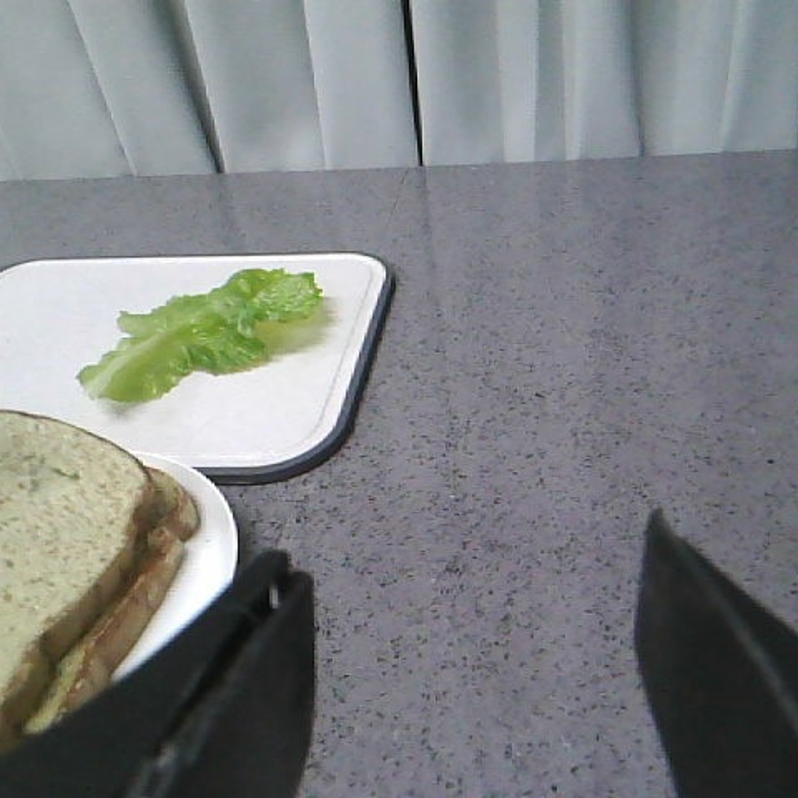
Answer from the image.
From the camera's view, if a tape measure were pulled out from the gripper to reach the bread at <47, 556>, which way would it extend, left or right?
Left

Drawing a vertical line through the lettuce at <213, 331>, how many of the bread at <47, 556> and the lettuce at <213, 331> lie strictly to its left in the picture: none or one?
One

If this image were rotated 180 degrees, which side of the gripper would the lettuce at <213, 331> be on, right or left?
Right

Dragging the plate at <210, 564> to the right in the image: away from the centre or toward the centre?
Toward the centre

